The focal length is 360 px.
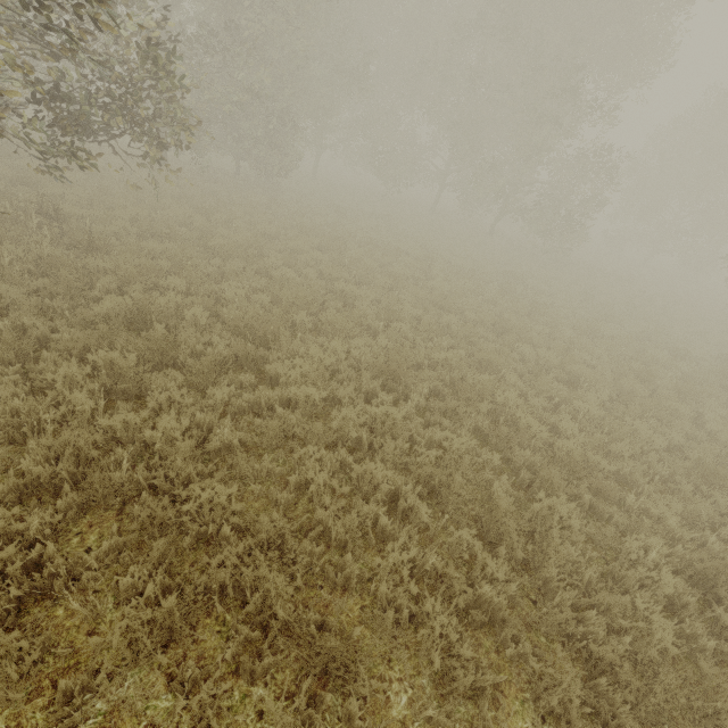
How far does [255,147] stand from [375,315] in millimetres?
15024

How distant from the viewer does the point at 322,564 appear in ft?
12.8

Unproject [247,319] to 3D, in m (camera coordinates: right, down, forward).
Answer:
(-2.32, -0.89, 7.24)

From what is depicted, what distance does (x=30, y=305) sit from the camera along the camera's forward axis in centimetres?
589

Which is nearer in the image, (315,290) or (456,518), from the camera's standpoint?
(456,518)

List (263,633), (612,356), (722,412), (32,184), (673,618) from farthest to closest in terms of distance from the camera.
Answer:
(32,184), (612,356), (722,412), (673,618), (263,633)

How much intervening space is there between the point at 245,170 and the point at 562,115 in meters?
18.8

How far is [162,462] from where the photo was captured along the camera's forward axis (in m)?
4.30

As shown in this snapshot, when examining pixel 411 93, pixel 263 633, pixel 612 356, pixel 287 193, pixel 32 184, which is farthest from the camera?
pixel 411 93

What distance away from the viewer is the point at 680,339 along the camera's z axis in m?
14.6

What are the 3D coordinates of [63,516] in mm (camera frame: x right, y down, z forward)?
(-3100, 1576, 3750)

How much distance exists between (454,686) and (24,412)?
516 centimetres

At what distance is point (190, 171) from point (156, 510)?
772 inches

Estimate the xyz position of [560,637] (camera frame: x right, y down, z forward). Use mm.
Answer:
(1966, 2741, 3646)

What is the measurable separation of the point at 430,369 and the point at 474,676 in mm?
5288

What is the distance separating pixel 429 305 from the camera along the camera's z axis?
10.7m

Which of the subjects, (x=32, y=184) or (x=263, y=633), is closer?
(x=263, y=633)

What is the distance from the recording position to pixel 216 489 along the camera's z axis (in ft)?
12.5

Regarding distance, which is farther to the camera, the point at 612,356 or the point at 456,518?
the point at 612,356

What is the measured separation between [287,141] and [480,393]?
1676 cm

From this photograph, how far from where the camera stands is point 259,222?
14250 mm

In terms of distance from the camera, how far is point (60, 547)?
346 cm

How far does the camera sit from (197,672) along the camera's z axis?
286 centimetres
